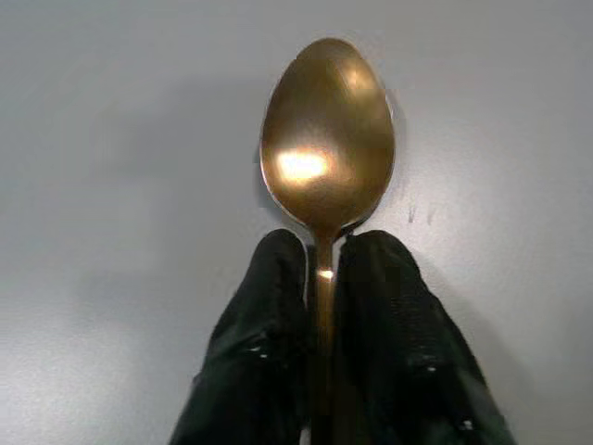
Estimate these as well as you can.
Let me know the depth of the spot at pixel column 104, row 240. 11.4 cm
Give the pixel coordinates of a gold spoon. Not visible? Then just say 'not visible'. column 326, row 167
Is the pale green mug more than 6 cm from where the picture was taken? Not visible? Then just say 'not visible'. not visible
